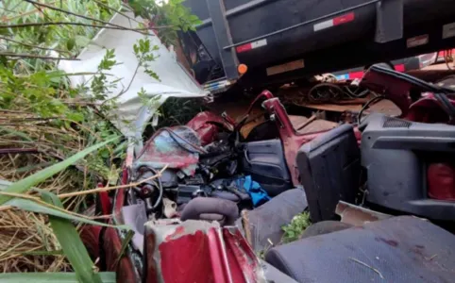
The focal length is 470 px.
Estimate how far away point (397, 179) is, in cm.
233.3
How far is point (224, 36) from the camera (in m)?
4.031
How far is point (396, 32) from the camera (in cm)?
357.2
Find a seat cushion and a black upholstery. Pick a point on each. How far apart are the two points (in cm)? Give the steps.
Seat cushion: at (274, 218), depth ≈ 300.8 cm
Black upholstery: at (329, 171), depth ≈ 246.0 cm
Offset in the image plane ≈ 41.6 cm
Depth offset = 300.8 - 246.0 = 54.8 cm
Straight-line distance = √(offset in the image plane² + depth offset²) = √(41.6² + 54.8²) = 68.8 cm
